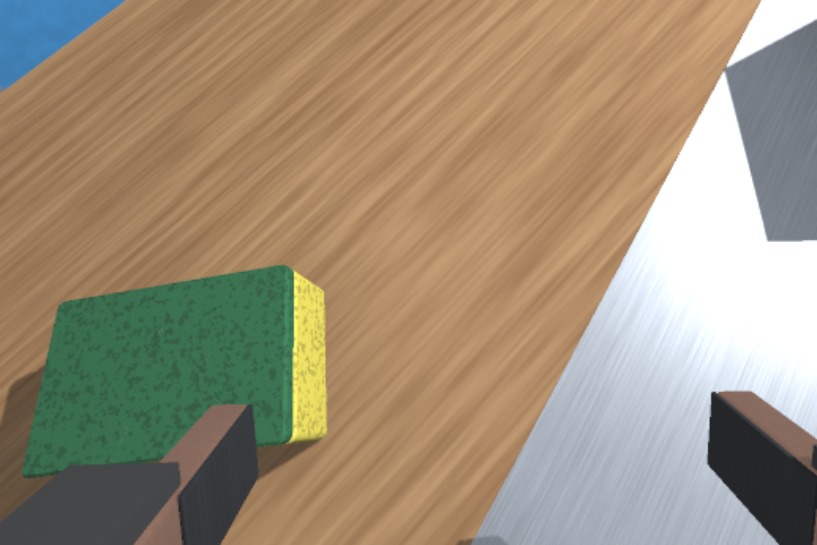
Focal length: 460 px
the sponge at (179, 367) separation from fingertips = 11 cm.
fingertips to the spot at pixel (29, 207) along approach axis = 13 cm.
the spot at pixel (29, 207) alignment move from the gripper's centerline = 22 cm left, 4 cm up.
